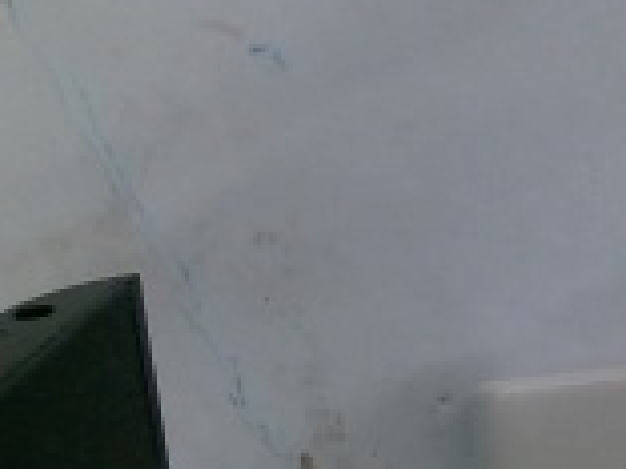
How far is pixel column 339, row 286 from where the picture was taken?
6.3in
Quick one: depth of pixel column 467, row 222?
6.2in
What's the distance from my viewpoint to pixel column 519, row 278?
6.0in
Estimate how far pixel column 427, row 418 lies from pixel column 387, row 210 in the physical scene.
1.5in
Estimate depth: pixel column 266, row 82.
6.7in
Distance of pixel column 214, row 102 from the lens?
6.8in
